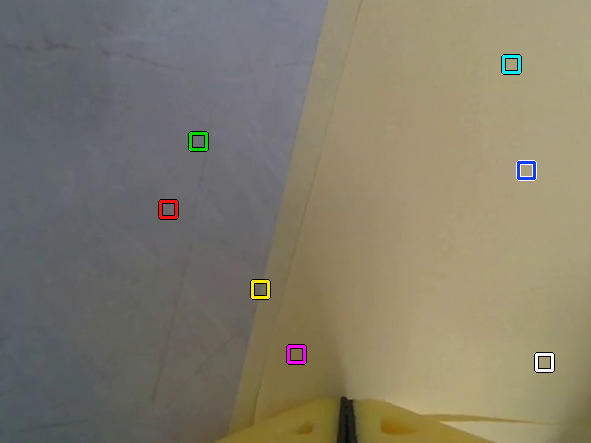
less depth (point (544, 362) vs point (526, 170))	Point (526, 170).
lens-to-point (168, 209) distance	6.9 cm.
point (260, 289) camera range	7.9 cm.
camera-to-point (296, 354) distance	8.5 cm.
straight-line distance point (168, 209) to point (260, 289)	1.9 cm.
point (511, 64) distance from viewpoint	9.0 cm.
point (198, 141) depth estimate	6.9 cm.
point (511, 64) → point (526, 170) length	2.1 cm.
